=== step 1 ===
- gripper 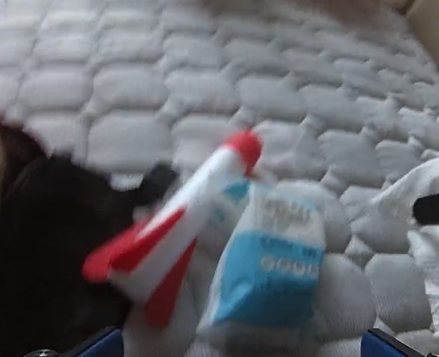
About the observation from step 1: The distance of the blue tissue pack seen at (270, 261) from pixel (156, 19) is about 346 millimetres.
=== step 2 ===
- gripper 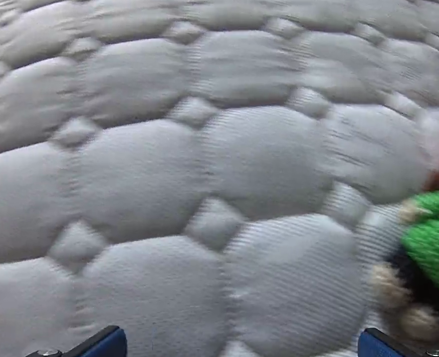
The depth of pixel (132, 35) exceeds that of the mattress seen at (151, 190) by 53 millimetres.
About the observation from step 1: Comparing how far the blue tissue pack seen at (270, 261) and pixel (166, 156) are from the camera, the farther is pixel (166, 156).
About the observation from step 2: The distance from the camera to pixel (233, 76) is 230 millimetres.
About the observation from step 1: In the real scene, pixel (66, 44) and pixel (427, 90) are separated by 491 millimetres, point to point.
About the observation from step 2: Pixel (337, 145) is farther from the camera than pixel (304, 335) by 49 millimetres.
